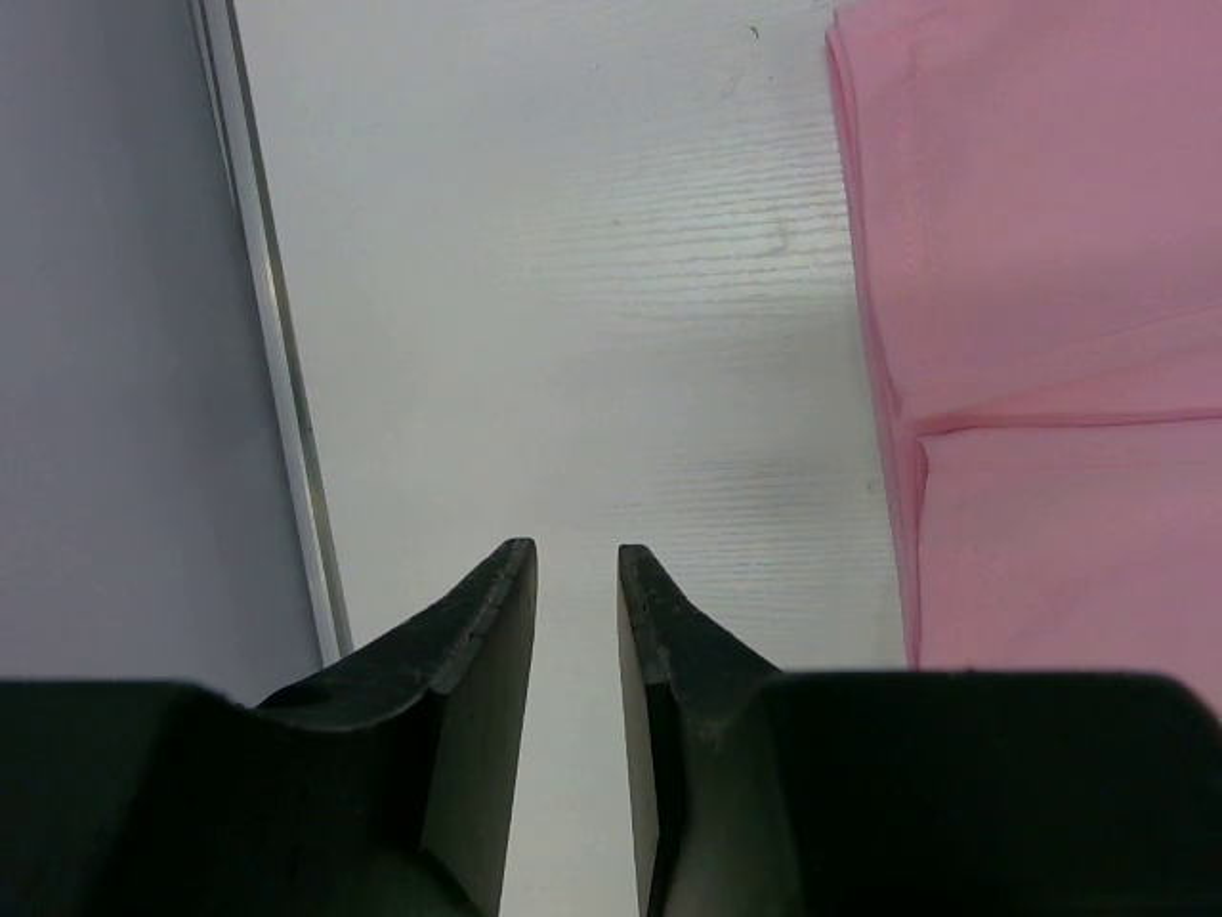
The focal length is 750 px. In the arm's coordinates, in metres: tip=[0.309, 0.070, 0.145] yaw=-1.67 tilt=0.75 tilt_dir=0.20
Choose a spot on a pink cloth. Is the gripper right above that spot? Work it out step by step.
Pink cloth: at (1033, 142)
Spot straight below the gripper: (684, 455)
Gap right in the image ≈ 0.104 m
Gap up in the image ≈ 0.102 m
Image right, in the arm's axes = (cos(yaw), sin(yaw)) = (cos(-1.67), sin(-1.67)) = (-0.099, -0.995)
Image up, in the arm's axes = (-sin(yaw), cos(yaw)) = (0.995, -0.099)
Move = gap right × image right + gap up × image up = 0.104 × (-0.099, -0.995) + 0.102 × (0.995, -0.099) = (0.091, -0.114) m
Goal = tip + move = (0.309, 0.070) + (0.091, -0.114) = (0.400, -0.044) m
Distance to move = √(0.091² + (-0.114)²) = 0.146 m
Lined up (within 0.02 m)? 0.146 ≥ 0.02, so no
